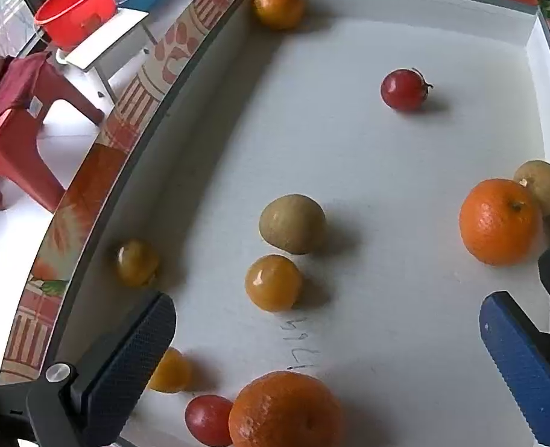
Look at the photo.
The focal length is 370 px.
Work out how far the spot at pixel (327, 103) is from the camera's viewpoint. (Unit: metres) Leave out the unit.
0.205
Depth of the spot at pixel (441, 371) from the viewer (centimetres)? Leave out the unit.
13.2
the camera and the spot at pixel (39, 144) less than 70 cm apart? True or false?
False
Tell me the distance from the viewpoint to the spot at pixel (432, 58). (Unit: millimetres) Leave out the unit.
208
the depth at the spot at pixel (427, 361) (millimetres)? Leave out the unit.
136
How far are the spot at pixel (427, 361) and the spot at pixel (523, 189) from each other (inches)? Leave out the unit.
3.2
